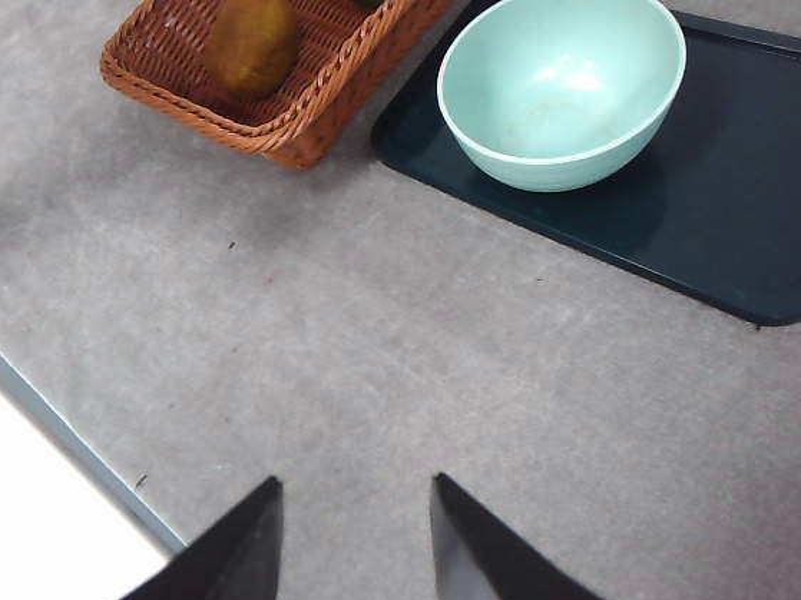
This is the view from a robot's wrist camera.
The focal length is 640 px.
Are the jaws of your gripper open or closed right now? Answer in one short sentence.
The gripper jaws are open.
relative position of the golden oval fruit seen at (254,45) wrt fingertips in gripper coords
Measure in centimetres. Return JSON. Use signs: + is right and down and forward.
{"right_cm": -6.7, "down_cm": -10.0, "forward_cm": 37.2}
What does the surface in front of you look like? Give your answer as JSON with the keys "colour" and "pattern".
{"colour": "grey", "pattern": "mottled"}
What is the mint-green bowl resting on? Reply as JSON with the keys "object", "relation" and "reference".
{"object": "mint-green bowl", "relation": "on", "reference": "dark tray"}
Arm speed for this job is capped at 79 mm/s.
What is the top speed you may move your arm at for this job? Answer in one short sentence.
The arm speed is capped at 79 mm/s.
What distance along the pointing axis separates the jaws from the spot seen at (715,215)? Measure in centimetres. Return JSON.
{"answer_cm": 22.6}
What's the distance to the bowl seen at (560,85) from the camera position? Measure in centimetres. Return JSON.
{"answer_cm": 38.9}
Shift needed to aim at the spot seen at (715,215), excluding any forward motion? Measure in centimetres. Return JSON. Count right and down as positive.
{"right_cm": 18.3, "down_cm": -1.3}
